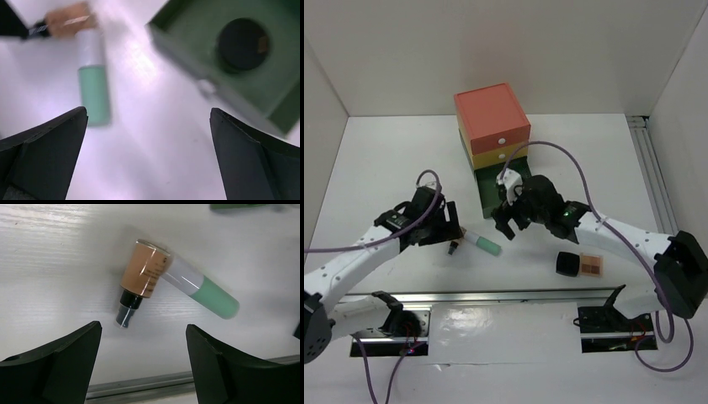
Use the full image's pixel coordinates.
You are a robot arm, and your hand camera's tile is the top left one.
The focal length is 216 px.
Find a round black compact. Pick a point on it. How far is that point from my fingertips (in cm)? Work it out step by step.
Where the fingertips would meet: pixel (147, 112), depth ≈ 14.9 cm
Round black compact: pixel (242, 44), depth ≈ 24.3 cm
Ahead = object depth − fingertip depth = 24.3 − 14.9 = 9.4 cm
Right of the fingertips ≈ 10.4 cm
Down from the fingertips ≈ -6.5 cm
Straight-line distance = √(ahead² + right² + down²) = √(9.4² + 10.4² + (-6.5)²) = 15.5 cm
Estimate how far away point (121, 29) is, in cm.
28.0
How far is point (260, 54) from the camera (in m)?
0.24
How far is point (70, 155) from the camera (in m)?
0.12
